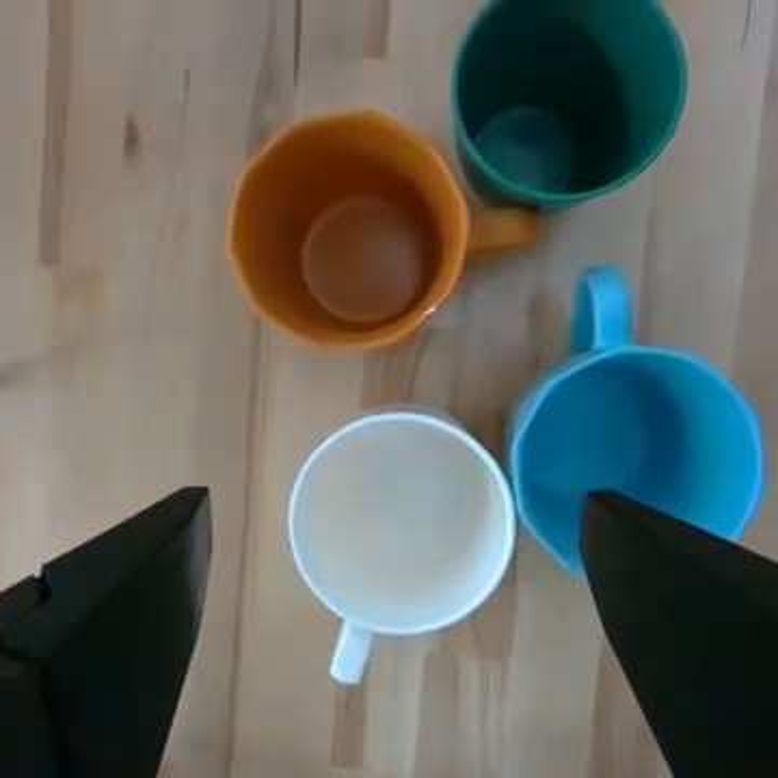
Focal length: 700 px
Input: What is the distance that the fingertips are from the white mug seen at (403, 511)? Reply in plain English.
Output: I'd put it at 18.8 cm.
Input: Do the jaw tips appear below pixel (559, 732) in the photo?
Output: No.
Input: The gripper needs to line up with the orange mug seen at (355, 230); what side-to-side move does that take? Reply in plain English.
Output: 0.1 cm left or so.
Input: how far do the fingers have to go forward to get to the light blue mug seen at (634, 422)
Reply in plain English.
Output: 21.6 cm along the approach axis.
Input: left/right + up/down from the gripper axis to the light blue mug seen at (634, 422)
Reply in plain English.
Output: You'd move 13.3 cm right and 7.2 cm down.
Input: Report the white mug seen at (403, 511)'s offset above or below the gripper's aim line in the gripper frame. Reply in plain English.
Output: Move 9.1 cm down.
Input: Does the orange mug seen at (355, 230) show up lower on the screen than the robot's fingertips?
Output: No.
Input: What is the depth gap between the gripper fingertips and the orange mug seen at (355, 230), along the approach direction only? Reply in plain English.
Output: That'd be 25.4 cm.
